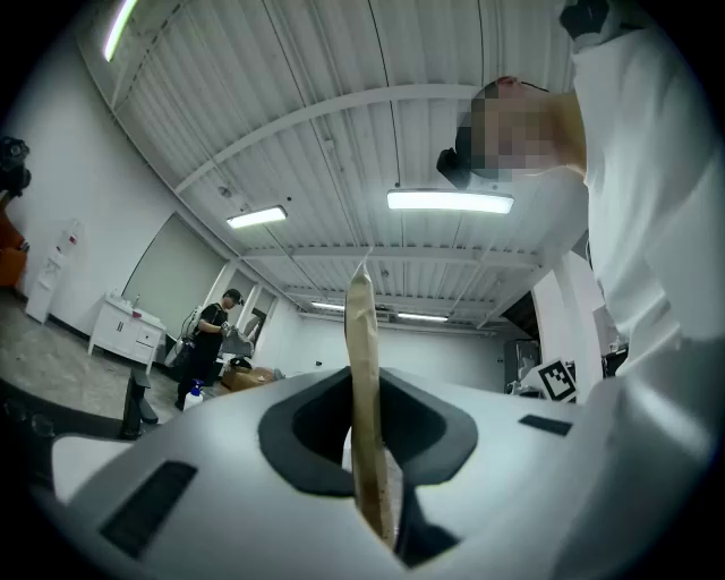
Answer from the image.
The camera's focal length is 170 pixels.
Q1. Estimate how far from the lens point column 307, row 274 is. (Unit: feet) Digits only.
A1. 12.6

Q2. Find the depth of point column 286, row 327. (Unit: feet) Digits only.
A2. 16.0

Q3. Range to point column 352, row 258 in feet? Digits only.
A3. 8.7

